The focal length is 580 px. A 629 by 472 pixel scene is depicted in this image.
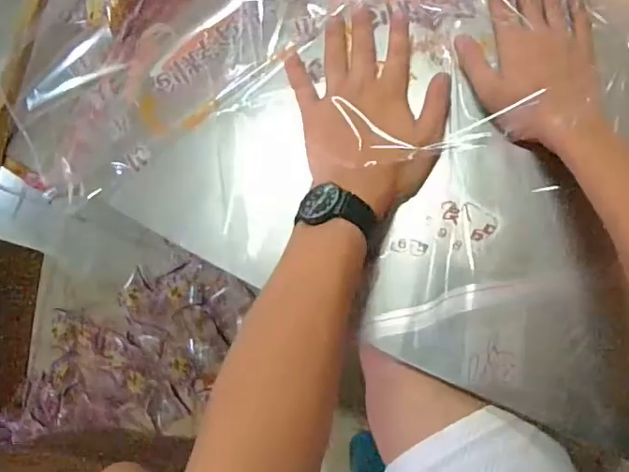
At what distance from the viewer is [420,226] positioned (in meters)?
0.428

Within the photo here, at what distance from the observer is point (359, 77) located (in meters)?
0.441

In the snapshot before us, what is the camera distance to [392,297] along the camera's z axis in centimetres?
43.1

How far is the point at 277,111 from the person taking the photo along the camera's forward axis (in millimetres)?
455

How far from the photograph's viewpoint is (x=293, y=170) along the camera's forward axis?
0.440 metres

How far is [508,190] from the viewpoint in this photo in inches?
16.65

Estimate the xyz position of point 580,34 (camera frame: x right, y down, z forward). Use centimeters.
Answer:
(21.3, -17.0, 41.9)

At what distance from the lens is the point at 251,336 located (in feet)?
1.056

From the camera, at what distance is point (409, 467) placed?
1.434 feet

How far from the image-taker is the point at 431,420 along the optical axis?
429 millimetres

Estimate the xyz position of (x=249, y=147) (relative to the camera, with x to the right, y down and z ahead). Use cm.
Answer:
(-5.3, -7.0, 45.7)
